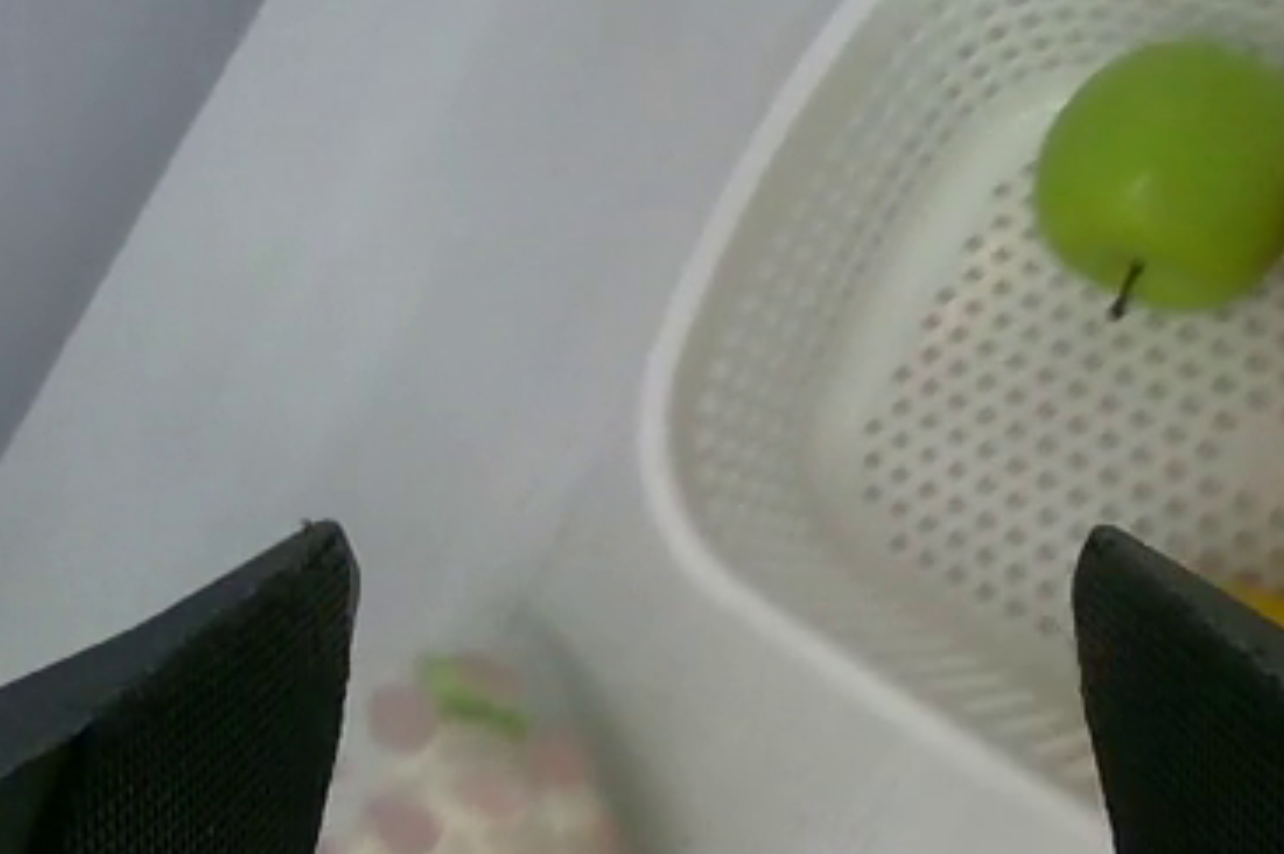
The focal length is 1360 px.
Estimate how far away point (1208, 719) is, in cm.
10.4
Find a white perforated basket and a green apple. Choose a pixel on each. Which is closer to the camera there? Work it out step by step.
White perforated basket: pixel (893, 411), depth: about 47.9 cm
Green apple: pixel (1173, 162), depth: about 40.0 cm
Compare the depths: 40.0 < 47.9
Closer to the camera: green apple
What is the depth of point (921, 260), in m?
0.489
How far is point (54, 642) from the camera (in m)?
0.667
